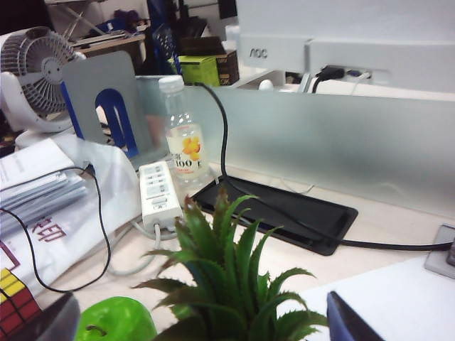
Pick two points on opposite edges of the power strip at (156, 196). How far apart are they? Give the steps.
Physical size ≈ 5.8 cm
Edges: (140, 198), (176, 195)
Apparent size = √((176 − 140)² + (198 − 195)²) = 36 px
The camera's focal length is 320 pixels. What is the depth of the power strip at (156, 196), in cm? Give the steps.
Depth = focal length × physical size / apparent size = 320 × 5.8 / 36 = 51.6 cm
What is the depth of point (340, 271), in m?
0.393
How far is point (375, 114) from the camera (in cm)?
45.3
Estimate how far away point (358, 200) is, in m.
0.514
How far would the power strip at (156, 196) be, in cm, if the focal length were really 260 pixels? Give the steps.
Depth = focal length × physical size / apparent size = 260 × 5.8 / 36 = 41.9 cm
